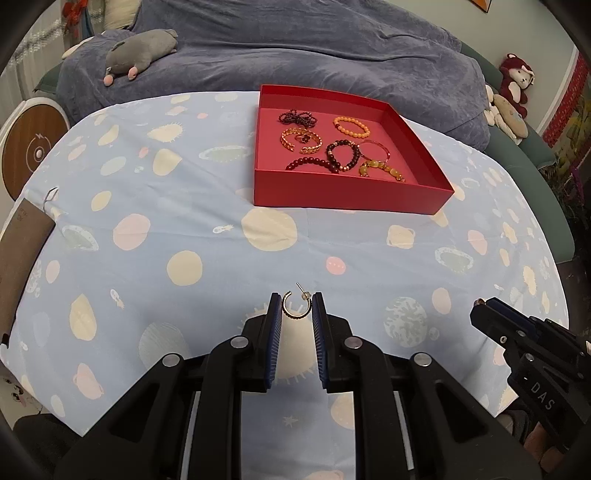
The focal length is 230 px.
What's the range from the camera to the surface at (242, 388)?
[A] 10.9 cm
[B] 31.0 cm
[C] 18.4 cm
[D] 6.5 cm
D
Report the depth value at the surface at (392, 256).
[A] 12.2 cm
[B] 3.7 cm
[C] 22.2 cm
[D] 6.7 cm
C
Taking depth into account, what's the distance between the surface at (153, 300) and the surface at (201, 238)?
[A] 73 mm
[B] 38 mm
A
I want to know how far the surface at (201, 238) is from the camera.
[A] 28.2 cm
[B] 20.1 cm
B
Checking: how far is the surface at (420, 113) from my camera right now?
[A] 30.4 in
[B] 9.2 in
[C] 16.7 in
A
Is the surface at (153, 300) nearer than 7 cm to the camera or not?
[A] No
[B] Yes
A
